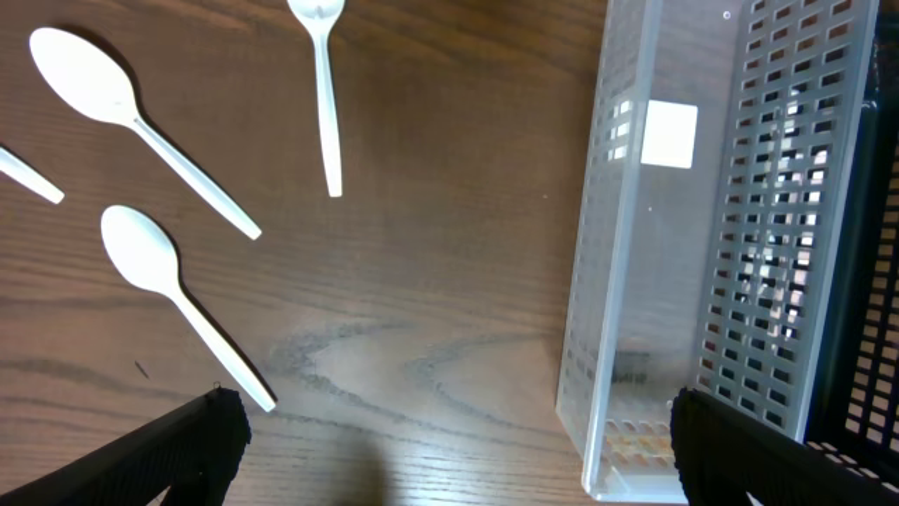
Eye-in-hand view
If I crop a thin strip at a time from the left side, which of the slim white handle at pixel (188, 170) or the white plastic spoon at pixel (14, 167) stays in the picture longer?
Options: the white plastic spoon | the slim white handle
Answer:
the slim white handle
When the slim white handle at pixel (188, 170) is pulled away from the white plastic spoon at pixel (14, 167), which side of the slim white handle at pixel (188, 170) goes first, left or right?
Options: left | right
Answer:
right
